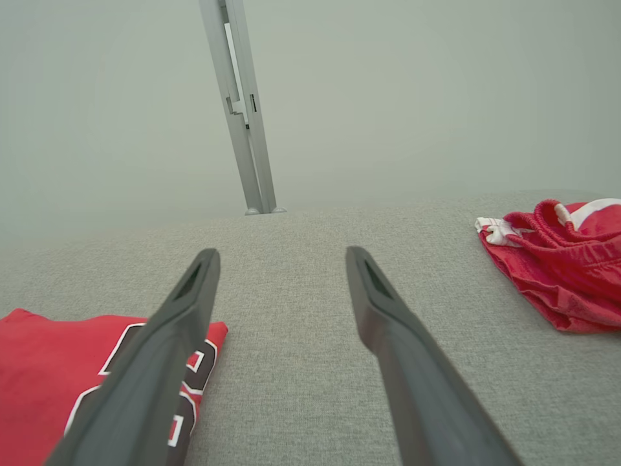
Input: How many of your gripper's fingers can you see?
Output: I can see two of my gripper's fingers.
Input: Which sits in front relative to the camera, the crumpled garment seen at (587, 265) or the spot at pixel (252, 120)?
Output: the crumpled garment seen at (587, 265)
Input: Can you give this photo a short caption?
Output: Red fabric items on a workspace
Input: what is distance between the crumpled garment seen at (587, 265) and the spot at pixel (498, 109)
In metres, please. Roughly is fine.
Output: approximately 0.54m
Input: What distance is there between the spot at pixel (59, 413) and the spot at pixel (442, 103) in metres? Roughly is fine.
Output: approximately 0.74m
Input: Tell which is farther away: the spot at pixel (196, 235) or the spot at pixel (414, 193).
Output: the spot at pixel (414, 193)
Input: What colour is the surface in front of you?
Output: The surface in front of you is grey.
